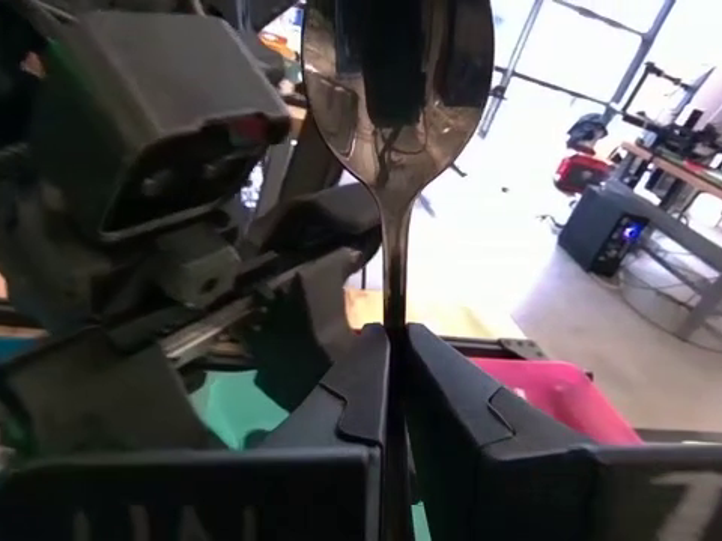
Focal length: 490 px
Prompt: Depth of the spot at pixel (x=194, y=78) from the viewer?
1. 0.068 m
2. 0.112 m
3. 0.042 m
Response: 2.

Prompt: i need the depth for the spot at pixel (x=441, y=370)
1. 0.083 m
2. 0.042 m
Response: 1.

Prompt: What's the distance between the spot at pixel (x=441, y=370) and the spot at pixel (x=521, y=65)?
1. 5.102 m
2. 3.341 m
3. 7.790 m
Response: 1.

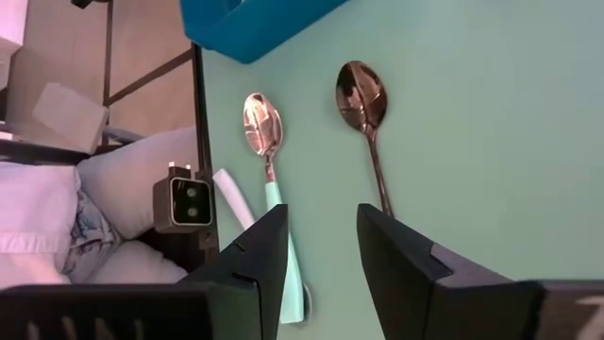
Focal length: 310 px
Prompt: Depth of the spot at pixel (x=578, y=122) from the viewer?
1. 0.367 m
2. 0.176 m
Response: 2.

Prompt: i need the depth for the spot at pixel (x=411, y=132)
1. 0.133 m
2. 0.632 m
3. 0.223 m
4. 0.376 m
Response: 3.

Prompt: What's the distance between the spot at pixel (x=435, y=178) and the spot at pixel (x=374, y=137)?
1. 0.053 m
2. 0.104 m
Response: 1.

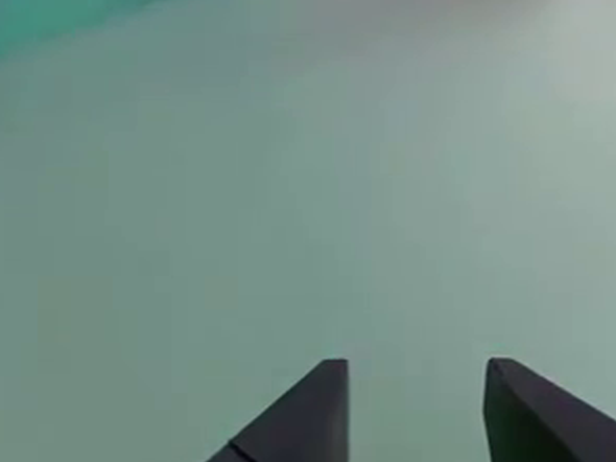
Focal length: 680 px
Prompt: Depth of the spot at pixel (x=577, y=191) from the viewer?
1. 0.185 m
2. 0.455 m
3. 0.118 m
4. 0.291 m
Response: 4.

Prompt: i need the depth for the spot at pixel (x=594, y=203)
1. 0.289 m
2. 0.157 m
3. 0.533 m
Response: 1.

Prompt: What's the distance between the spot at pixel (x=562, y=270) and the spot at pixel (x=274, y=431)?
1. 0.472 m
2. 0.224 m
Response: 2.

